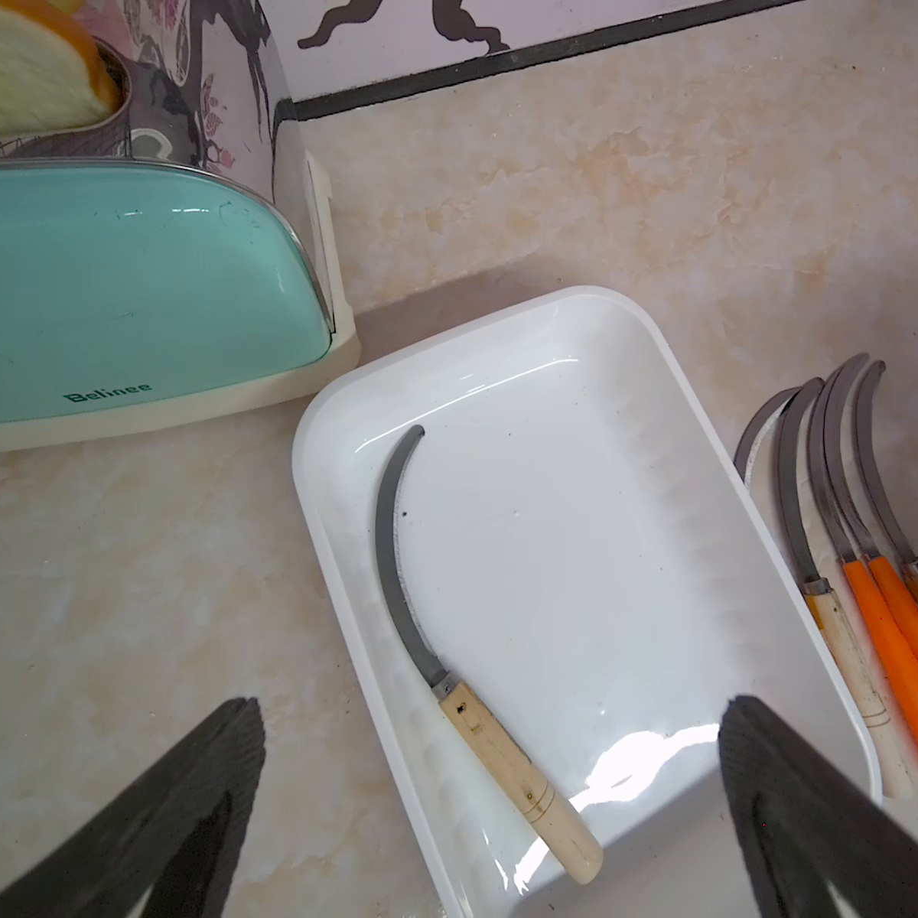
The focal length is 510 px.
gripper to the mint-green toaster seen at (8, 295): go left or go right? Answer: left
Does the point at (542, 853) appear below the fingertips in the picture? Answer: yes
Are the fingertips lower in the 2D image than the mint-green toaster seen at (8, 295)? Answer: yes
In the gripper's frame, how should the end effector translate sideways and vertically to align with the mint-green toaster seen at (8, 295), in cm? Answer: left by 19.2, up by 4.3
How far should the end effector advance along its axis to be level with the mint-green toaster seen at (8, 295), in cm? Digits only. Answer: 14.7
